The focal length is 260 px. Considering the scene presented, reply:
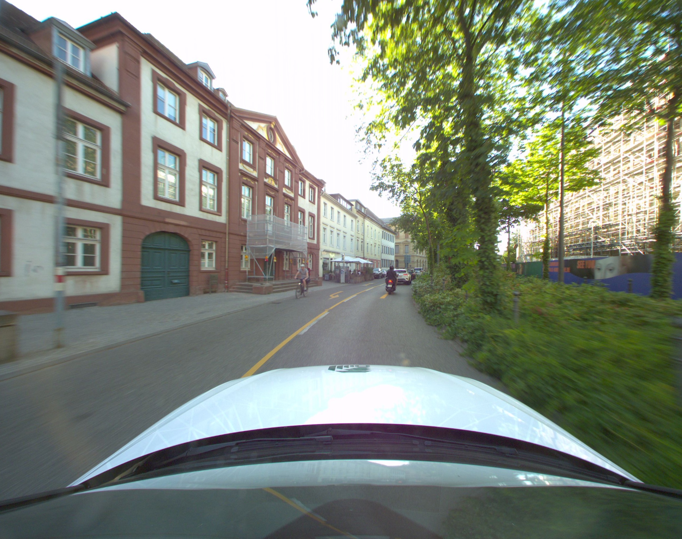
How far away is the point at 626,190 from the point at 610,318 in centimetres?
3165

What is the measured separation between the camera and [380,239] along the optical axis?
60063 mm

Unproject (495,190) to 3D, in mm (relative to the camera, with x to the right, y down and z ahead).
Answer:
(2875, -1478, 4904)

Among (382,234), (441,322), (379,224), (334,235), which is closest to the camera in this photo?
(441,322)

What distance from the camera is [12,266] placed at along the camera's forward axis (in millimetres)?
7579

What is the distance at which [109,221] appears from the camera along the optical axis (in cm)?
992

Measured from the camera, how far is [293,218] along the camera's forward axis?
76.2ft

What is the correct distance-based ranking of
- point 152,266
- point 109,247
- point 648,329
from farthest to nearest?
point 152,266 > point 109,247 > point 648,329

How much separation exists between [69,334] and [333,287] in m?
16.6

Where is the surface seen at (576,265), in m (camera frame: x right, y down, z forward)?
(11.12, -0.14, 12.30)

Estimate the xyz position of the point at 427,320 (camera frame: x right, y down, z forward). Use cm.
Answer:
(227, 144, 710)

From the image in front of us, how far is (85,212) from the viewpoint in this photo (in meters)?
9.24

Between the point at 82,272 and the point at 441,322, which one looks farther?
the point at 82,272

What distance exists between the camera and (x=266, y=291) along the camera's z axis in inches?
590

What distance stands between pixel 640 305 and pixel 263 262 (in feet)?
59.7

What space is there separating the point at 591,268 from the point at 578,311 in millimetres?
7856

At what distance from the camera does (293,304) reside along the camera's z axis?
1133cm

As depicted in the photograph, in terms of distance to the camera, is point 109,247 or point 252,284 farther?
point 252,284

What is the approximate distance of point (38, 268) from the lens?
320 inches

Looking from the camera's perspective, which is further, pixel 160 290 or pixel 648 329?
pixel 160 290

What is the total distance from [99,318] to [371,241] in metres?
47.0

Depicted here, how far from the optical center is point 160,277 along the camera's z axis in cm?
1210

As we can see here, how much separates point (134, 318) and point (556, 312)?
1159 centimetres
